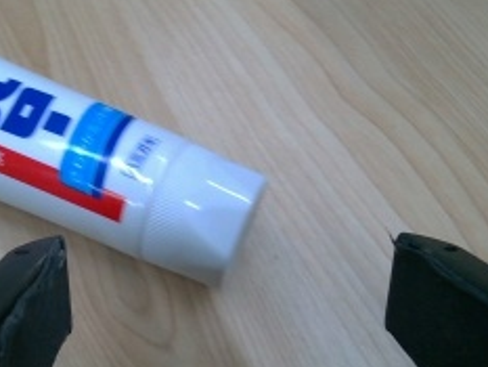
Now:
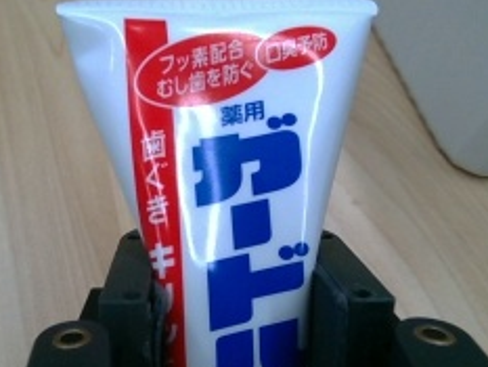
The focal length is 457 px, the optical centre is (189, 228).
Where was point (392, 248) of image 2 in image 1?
[306, 14]
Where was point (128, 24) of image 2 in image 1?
moved
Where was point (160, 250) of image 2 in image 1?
moved
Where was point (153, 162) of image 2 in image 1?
moved
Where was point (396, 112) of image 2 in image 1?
out of view
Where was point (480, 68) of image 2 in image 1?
out of view
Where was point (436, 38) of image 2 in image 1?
out of view
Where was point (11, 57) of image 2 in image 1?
out of view
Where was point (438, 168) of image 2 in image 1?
out of view
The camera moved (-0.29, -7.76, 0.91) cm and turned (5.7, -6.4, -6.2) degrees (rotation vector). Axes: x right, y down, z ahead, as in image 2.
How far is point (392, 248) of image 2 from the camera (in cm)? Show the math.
Same point in image 1: (306, 14)
Lens distortion: small
Corrected for the turn = (306, 14) rotated by (-5.7, 6.4, 6.2) degrees = (377, 77)
Parallax in y = 77 - 248 = -171 px
Pixels from centre = 77 - 228 = -151 px
Depth = (focal length · move down - pixels from centre · move ahead) / parallax = (457 · (-7.76) - (-151) · 0.91) / (-171) = (-3546.32 - (-137.41)) / (-171) = -3408.91 / (-171) = 19.9 cm
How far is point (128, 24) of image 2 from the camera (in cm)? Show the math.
Same point in image 1: it moved, so can't triangulate
Estimated depth ≈ 6.8 cm
